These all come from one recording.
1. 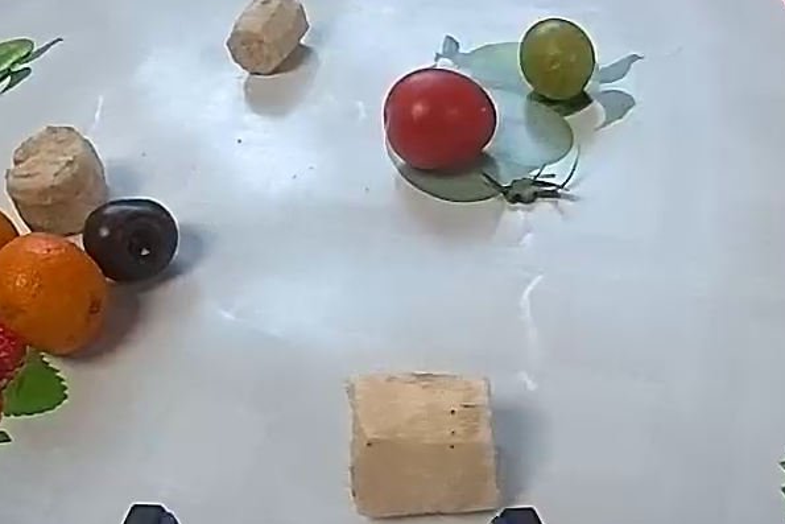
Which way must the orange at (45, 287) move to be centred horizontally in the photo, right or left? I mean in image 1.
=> Right.
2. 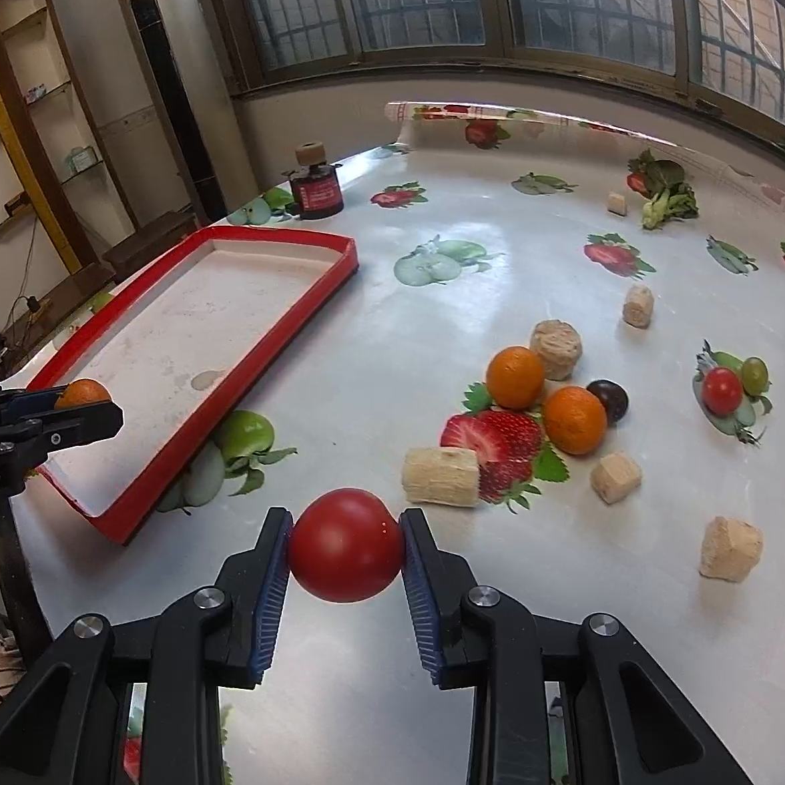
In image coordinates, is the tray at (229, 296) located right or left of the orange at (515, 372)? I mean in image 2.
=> Left.
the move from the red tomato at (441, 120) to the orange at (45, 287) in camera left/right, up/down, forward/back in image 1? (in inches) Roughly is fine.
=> 4 in left, 2 in down, 1 in back.
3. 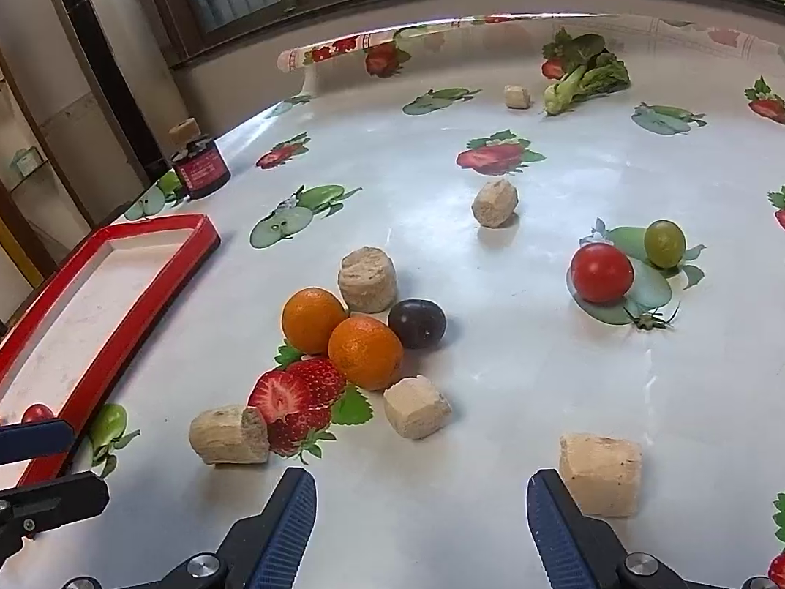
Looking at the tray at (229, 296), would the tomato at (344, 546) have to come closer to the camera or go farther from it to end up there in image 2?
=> Farther.
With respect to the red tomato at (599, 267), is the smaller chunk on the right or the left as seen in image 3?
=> Left.
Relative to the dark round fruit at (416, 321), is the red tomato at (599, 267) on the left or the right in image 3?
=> Right.
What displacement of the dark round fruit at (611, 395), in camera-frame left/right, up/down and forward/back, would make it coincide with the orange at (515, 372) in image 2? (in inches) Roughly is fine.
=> 2 in left, 1 in up, 1 in forward.
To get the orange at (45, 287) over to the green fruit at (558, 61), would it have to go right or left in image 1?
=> Right.
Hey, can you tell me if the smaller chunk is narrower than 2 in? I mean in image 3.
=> Yes.
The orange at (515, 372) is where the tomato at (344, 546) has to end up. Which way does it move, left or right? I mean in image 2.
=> Right.
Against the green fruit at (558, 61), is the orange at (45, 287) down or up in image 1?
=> Down.
